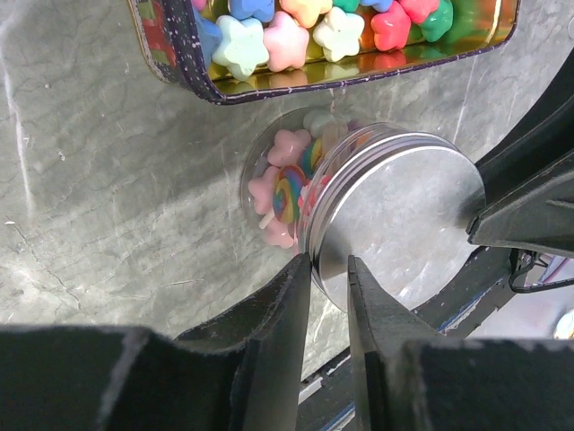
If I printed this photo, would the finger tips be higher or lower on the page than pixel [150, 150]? Lower
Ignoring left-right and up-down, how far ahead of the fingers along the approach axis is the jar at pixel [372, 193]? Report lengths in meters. 0.017 meters
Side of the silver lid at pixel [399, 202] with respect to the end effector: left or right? Right
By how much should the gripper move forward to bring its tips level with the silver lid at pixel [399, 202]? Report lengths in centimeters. 2.0 centimeters
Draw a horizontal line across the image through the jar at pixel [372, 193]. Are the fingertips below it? Yes
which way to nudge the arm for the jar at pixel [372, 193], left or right Right
